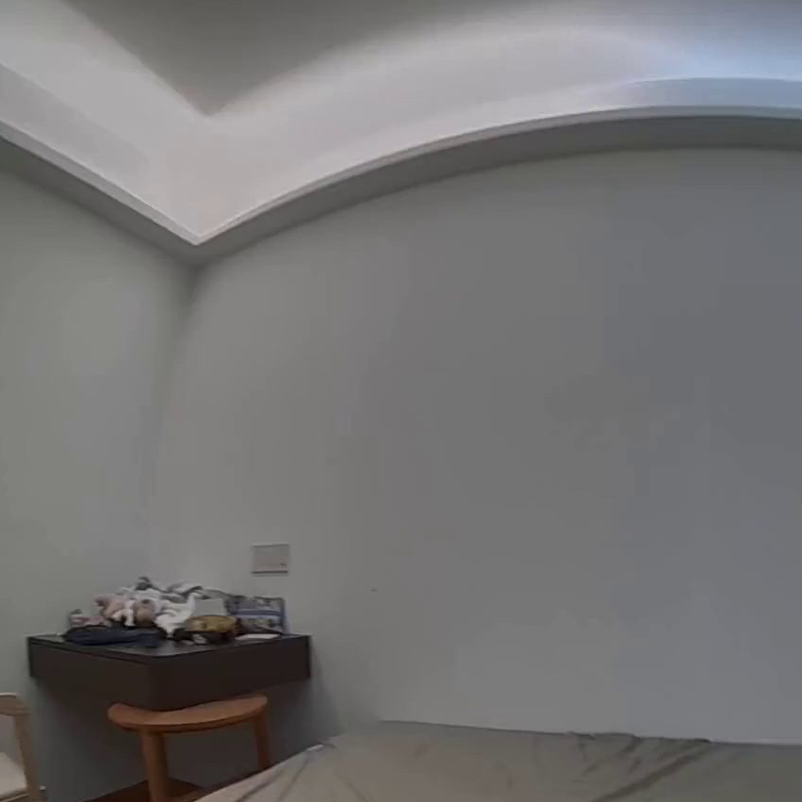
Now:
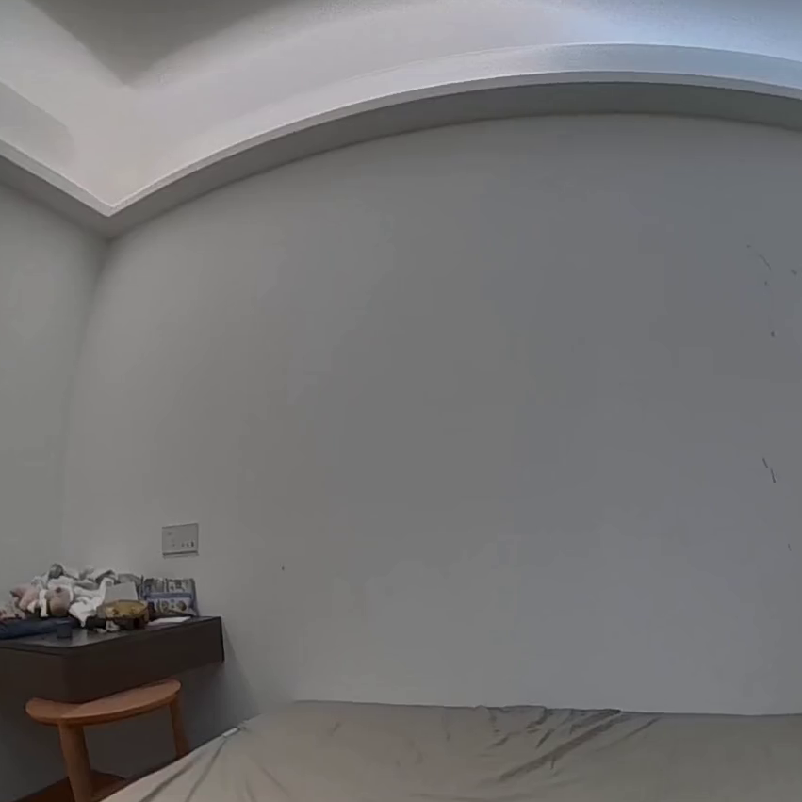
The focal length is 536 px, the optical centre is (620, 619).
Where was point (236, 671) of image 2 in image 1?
[322, 689]
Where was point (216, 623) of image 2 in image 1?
[304, 641]
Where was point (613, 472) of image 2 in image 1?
[706, 502]
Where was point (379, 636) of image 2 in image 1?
[469, 660]
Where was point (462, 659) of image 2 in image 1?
[552, 685]
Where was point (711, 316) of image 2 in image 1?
[798, 346]
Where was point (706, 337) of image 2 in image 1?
[794, 368]
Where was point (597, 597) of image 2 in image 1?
[688, 626]
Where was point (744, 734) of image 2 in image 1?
out of view
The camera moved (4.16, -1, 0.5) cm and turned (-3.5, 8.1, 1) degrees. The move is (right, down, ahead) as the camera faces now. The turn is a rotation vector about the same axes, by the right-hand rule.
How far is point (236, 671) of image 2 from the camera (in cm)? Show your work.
In image 1: (322, 689)
Lens distortion: too large to triangulate
Depth by eye ~ 138.4 cm
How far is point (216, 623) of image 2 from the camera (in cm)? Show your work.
In image 1: (304, 641)
Lens distortion: too large to triangulate
Depth by eye ~ 134.7 cm
